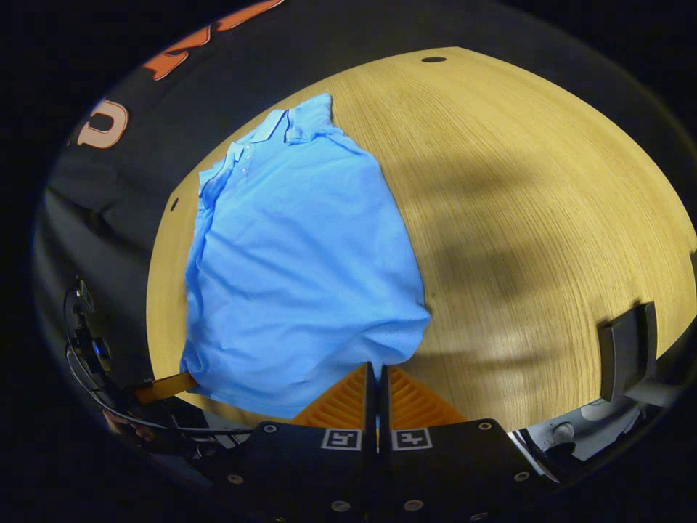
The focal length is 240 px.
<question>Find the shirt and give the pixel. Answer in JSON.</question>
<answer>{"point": [299, 269]}</answer>
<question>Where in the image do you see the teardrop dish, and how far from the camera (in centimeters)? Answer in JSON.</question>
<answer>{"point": null, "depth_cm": null}</answer>
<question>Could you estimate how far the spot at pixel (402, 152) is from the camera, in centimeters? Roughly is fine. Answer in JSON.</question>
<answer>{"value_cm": 20}</answer>
